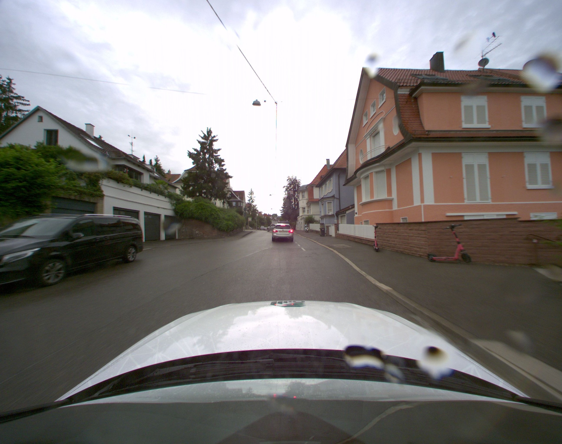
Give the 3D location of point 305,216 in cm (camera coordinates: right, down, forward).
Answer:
(394, -72, 4043)

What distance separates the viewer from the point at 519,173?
36.7 feet

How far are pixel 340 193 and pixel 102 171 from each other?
22253 mm

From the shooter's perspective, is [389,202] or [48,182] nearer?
[48,182]

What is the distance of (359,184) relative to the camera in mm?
18665

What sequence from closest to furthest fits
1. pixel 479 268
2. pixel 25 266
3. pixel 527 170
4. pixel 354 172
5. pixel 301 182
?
1. pixel 25 266
2. pixel 479 268
3. pixel 527 170
4. pixel 354 172
5. pixel 301 182

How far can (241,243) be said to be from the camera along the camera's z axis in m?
15.7

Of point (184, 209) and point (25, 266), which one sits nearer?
point (25, 266)

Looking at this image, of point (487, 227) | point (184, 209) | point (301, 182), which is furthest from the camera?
point (301, 182)

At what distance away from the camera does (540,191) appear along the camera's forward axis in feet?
36.5

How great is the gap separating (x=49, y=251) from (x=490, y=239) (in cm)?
1260

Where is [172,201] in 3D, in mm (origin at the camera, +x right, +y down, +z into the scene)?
(-11533, -1939, 21645)

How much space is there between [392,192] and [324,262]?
8536 mm

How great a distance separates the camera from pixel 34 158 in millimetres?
8613

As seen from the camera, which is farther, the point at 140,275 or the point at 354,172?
the point at 354,172

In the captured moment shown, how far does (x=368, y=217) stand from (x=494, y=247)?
8.28 meters

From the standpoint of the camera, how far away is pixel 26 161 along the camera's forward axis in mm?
8852

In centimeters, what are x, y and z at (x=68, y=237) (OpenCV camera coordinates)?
(-610, 47, 593)

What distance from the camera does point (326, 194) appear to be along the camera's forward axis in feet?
99.7

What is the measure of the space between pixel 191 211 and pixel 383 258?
19.5m

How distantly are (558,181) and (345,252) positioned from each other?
1222 cm

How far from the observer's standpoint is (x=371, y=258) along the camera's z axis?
827 centimetres

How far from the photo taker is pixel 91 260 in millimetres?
6544
